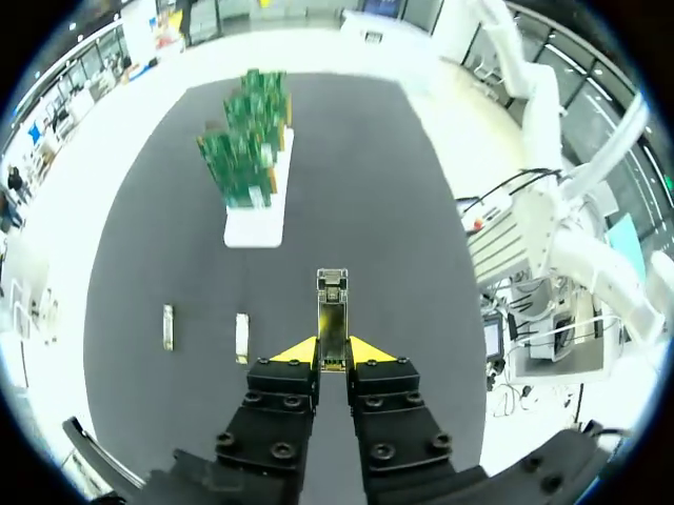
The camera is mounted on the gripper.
Relative to the camera, the spot at 301,339 sits at a depth of 243 millimetres.
Relative to the camera, the optical module at 333,305 sits at a depth of 103 millimetres.
Relative to the camera, the spot at 359,177 sits at a depth of 345 millimetres.
Relative to the camera, the spot at 191,365 sits at a depth of 206 millimetres.
Relative to the camera, the spot at 497,406 sits at a depth of 859 millimetres.
Relative to the camera, the spot at 472,219 sits at a depth of 604 millimetres.
In camera coordinates, the spot at 448,81 has a depth of 2592 millimetres.
